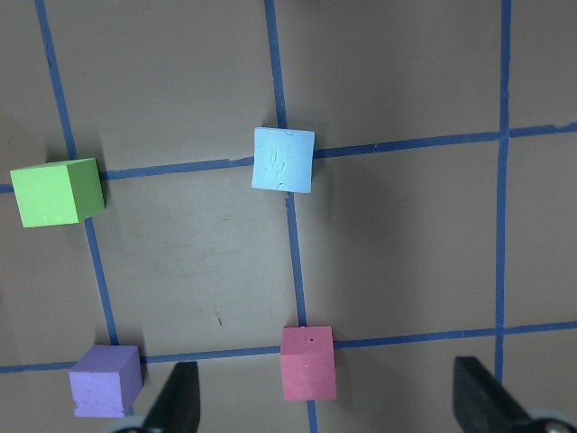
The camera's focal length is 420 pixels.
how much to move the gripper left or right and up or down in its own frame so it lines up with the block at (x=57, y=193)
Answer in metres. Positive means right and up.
[-0.249, 0.053]
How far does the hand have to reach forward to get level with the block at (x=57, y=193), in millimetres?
265
